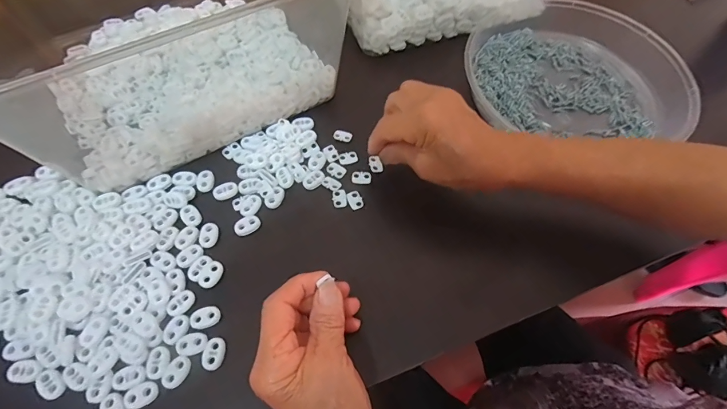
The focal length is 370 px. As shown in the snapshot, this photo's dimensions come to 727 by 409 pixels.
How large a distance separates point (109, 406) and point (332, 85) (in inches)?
13.12

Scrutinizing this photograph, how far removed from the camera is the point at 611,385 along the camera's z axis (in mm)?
357

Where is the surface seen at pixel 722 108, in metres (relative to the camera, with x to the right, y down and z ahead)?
(0.619, -0.166, 0.642)

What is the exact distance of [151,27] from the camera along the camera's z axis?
0.409 m

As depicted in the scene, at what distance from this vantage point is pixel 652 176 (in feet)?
0.834

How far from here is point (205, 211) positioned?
33.8cm

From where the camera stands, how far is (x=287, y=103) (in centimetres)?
38.6

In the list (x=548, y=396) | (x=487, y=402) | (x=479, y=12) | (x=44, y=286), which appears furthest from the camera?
(x=479, y=12)

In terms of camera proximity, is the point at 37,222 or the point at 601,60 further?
the point at 601,60

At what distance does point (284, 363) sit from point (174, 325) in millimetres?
120

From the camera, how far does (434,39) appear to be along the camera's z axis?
0.464 metres

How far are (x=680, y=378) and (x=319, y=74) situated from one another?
69.0 centimetres

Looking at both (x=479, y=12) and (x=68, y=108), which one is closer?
(x=68, y=108)

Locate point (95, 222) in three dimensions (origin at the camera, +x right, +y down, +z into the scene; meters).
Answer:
(-0.228, 0.016, 0.316)

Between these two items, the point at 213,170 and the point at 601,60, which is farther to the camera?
the point at 601,60

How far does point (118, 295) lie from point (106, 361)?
0.048m

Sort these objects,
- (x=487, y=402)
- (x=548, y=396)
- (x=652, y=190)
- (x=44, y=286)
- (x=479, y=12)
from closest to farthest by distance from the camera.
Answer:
1. (x=652, y=190)
2. (x=44, y=286)
3. (x=548, y=396)
4. (x=487, y=402)
5. (x=479, y=12)

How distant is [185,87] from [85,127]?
0.339 feet

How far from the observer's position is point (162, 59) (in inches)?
15.71

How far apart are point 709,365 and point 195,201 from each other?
0.699 meters

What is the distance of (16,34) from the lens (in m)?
0.399

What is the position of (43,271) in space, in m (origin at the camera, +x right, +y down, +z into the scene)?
(-0.257, 0.054, 0.297)

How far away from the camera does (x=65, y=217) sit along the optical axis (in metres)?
0.317
